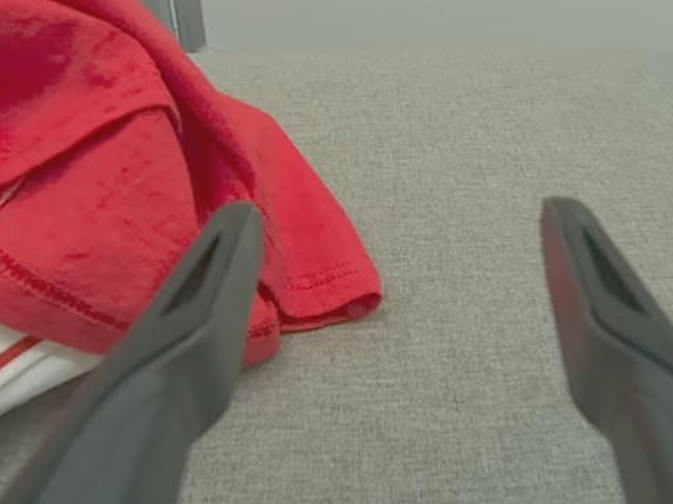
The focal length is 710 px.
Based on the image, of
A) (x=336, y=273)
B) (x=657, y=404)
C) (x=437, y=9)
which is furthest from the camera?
(x=437, y=9)

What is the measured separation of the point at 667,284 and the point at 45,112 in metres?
0.232

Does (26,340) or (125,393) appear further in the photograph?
(26,340)

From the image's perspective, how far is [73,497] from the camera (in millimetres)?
70

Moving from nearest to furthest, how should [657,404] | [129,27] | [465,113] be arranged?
1. [657,404]
2. [129,27]
3. [465,113]

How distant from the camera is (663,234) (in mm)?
297

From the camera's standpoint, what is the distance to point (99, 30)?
198mm

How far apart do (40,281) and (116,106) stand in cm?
5.2

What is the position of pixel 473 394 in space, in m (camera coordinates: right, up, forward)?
(0.045, -0.046, 0.235)

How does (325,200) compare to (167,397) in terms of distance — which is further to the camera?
(325,200)

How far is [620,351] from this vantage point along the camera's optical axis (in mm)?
82

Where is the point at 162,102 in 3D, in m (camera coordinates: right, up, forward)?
(-0.051, 0.044, 0.204)

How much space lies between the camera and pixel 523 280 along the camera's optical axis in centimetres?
27.3

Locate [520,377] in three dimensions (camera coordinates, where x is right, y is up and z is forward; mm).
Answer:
(62, -42, 240)

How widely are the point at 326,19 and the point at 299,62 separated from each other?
294 mm

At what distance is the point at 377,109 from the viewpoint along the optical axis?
1.245 feet

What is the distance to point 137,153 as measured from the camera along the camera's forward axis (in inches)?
7.96

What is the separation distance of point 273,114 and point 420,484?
0.714ft

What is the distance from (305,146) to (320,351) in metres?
0.130

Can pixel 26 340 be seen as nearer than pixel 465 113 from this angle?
Yes

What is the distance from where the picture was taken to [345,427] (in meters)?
0.227

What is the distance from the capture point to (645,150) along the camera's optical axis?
13.77 inches
